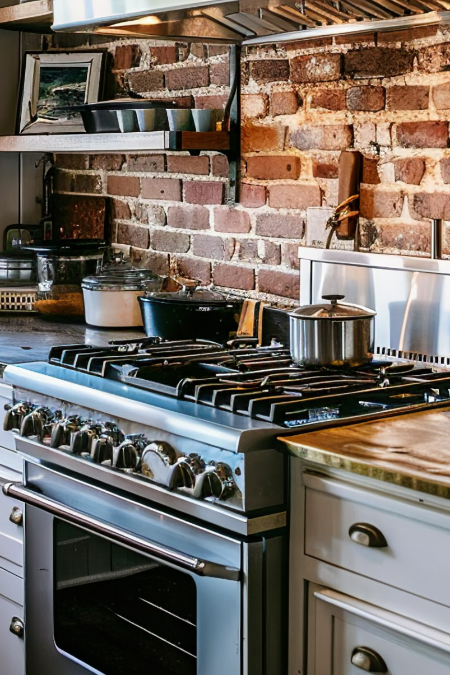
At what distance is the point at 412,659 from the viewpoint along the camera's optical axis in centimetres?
197

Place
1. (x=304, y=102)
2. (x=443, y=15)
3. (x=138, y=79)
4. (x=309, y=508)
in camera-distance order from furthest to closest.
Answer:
(x=138, y=79) → (x=304, y=102) → (x=443, y=15) → (x=309, y=508)

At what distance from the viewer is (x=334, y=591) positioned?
2126 millimetres

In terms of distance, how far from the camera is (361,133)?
9.74 feet

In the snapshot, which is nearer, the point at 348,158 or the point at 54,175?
the point at 348,158

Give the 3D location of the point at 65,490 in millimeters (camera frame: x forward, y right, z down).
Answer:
(2705, -367, 348)

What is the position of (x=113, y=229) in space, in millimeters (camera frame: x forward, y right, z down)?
(3992, -387, -377)

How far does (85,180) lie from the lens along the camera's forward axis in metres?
4.12

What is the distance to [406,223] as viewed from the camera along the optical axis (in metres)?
2.85

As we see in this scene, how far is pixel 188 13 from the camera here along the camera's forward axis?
2.62m

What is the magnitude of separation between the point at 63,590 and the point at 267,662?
0.70 meters

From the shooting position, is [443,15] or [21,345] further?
[21,345]

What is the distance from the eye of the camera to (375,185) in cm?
294

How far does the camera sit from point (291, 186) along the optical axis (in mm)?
3202

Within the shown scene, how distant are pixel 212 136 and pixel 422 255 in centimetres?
81

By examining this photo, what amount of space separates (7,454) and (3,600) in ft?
1.24

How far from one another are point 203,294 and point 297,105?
61 cm

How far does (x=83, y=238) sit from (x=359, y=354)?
5.65 ft

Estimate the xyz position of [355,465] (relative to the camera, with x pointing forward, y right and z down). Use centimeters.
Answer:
(200, 22, 22)

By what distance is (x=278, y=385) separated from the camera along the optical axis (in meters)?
2.43

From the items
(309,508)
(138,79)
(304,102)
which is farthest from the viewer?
(138,79)

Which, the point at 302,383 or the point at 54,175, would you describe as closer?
the point at 302,383

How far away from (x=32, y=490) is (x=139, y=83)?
1560 millimetres
